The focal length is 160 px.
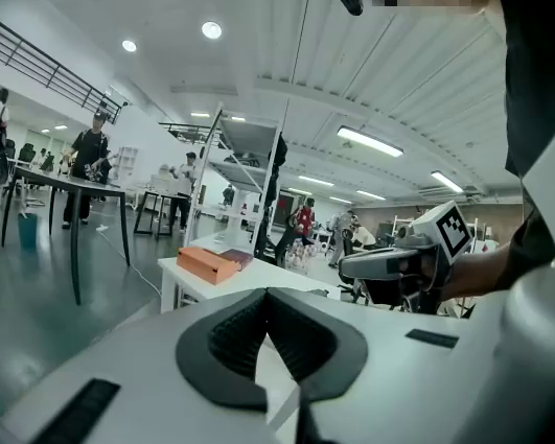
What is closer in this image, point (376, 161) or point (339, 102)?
point (339, 102)

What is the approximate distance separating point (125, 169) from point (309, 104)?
5.61 metres

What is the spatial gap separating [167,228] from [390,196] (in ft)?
22.96

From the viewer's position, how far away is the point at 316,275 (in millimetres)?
3508

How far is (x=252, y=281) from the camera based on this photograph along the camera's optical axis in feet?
2.46

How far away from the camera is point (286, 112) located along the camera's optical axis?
2.56m

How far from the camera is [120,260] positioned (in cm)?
116.8

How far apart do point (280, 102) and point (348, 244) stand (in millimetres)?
2676

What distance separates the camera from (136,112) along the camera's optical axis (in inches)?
134.84

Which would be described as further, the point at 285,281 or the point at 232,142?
the point at 232,142

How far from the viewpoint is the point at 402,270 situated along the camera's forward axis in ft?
0.53

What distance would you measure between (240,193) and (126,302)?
8.760ft

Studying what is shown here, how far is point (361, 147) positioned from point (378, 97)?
162.6cm

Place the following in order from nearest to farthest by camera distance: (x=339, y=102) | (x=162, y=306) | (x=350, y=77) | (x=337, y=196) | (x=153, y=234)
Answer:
1. (x=162, y=306)
2. (x=350, y=77)
3. (x=339, y=102)
4. (x=153, y=234)
5. (x=337, y=196)

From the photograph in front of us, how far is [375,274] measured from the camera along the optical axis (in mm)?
169

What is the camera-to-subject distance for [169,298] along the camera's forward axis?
69.6 centimetres

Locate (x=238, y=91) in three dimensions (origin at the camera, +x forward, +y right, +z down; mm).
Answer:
(1842, -527, -1915)

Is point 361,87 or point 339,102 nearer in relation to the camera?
point 361,87

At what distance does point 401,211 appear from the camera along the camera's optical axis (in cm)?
503.9

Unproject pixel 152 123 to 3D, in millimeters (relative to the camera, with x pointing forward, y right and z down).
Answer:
(3767, -4147, -3301)

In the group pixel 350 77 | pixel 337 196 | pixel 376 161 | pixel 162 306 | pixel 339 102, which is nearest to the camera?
pixel 162 306

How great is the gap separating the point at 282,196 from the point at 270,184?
13.560ft

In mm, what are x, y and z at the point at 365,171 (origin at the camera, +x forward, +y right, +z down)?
(4142, 2530, -1402)
